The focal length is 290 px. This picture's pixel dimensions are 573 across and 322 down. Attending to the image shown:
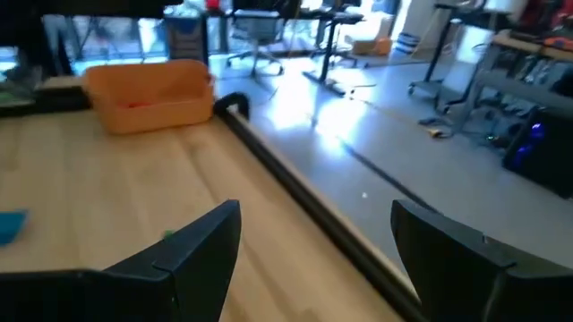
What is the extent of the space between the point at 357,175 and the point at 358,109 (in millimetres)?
1166

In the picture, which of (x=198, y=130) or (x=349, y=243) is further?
(x=198, y=130)

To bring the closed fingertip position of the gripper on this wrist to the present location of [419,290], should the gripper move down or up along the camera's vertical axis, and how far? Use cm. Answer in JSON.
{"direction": "down", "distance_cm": 2.1}

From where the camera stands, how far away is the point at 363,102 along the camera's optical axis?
10.234ft

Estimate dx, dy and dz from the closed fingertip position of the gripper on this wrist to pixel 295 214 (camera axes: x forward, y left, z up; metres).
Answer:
(0.271, 0.006, -0.049)

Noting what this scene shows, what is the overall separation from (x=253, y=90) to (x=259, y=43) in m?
0.73

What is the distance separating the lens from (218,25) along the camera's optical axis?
3.34 meters

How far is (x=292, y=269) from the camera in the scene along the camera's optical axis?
1.017 ft

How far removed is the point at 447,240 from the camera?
7.4 cm

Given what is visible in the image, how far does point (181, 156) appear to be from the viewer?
17.81 inches

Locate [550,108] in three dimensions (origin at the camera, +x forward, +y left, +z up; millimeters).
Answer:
(2087, -1866, 391)

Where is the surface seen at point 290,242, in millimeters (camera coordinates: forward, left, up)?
(339, 2, -94)

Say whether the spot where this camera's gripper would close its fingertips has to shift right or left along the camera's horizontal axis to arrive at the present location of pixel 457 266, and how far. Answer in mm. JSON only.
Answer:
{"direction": "right", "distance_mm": 30}

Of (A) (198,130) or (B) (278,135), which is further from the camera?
(B) (278,135)

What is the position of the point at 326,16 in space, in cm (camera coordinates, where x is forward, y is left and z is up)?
(256.1, -30.2, 129.1)

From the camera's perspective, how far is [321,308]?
27.8 centimetres

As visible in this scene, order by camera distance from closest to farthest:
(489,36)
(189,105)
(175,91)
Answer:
(189,105) → (175,91) → (489,36)

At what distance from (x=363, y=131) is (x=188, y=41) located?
2103mm

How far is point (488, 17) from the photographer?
254.4cm

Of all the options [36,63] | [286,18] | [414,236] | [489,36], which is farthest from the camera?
[489,36]

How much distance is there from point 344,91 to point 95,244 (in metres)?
3.14

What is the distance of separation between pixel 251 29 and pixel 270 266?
3.20m

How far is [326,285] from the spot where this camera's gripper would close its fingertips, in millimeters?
219

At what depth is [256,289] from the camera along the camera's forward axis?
287 mm

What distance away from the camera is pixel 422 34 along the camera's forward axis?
4.64 meters

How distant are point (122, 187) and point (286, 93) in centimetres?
278.0

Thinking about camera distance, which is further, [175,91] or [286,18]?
[286,18]
